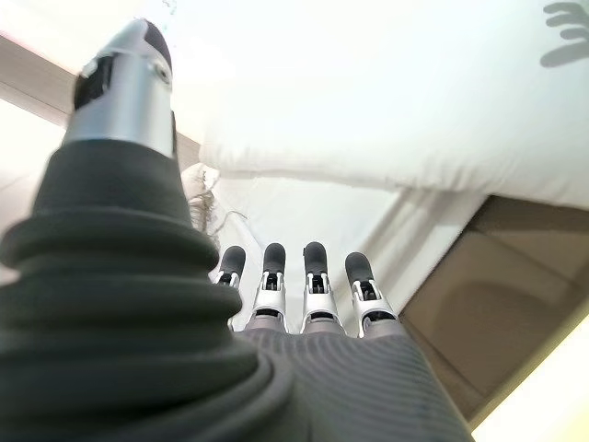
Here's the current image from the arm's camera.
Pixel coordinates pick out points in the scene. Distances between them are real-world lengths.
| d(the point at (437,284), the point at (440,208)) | 13.3 centimetres |
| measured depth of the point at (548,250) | 42.9 centimetres |
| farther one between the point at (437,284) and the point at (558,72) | The point at (437,284) |
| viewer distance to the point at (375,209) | 50.0 centimetres |
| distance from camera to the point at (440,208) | 49.0 centimetres |
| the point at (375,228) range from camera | 49.0 centimetres |
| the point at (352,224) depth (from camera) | 52.5 centimetres |
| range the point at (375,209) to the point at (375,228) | 3.4 centimetres |
